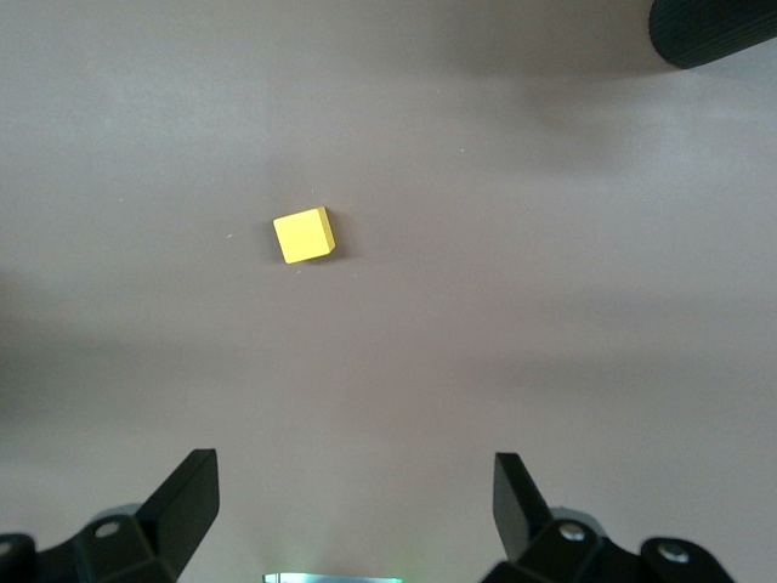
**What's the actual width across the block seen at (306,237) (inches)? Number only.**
2.2

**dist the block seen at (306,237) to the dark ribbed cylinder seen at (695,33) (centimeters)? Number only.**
41.3

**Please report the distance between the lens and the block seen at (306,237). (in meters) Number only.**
0.495

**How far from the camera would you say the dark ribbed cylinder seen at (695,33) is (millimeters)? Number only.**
424

